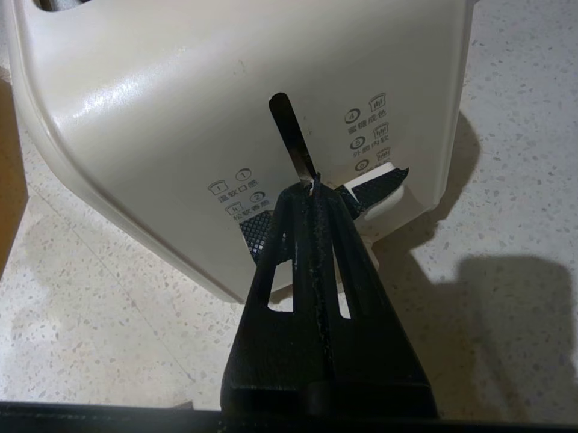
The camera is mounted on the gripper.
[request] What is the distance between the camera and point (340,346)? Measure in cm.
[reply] 7.6 centimetres
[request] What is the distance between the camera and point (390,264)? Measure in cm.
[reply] 22.4 centimetres
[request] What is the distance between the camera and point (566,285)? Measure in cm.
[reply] 20.3 centimetres
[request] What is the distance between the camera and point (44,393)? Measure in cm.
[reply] 23.5 centimetres
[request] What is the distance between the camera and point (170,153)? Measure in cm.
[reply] 9.9 centimetres
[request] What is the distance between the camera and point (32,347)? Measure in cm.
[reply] 24.9 centimetres
